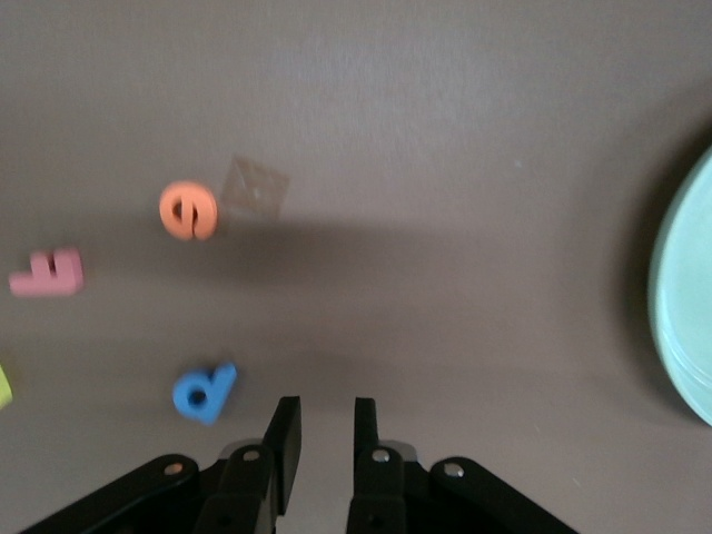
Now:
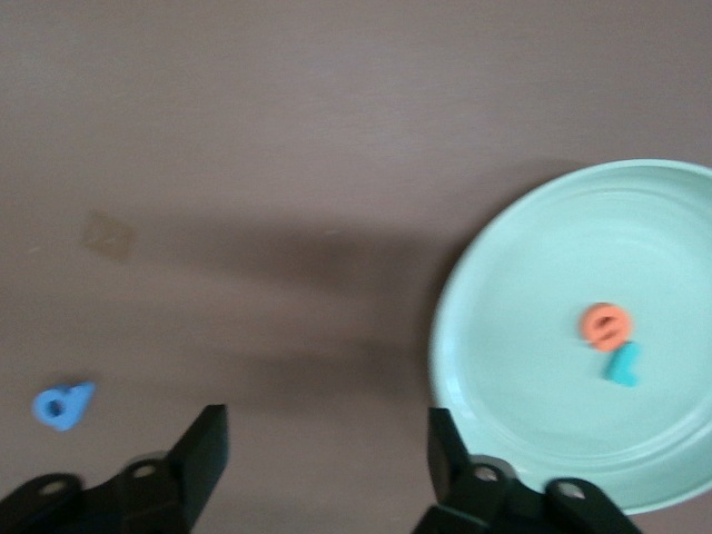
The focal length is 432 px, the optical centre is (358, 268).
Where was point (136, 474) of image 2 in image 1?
on the gripper
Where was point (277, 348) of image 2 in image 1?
[453, 305]
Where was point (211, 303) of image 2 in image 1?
[378, 258]
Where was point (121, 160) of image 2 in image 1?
[271, 94]
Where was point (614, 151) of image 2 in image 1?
out of view
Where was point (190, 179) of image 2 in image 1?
[355, 112]
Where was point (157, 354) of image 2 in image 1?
[313, 324]
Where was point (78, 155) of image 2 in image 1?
[217, 90]
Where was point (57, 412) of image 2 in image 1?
[198, 401]
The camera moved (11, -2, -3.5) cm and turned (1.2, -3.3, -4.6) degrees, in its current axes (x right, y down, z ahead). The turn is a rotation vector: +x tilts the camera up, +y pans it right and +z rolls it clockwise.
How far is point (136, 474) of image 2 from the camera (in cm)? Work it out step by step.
In image 1: it moves with the camera, so can't triangulate
Estimated depth ≈ 10.7 cm
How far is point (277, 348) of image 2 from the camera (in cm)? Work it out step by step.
In image 1: (453, 305)
Lens distortion: small
Without the rotation = (453, 305) rotated by (-1.2, 3.3, 4.6) degrees = (476, 323)
Shift in x = 476 - 277 = 199 px
Pixels from centre = 476 - 358 = 118 px
Depth = (focal length · move right - pixels from centre · move ahead) / shift = (432 · 11 - 118 · (-3.5)) / 199 = (4752 - (-413)) / 199 = 5165 / 199 = 26.0 cm
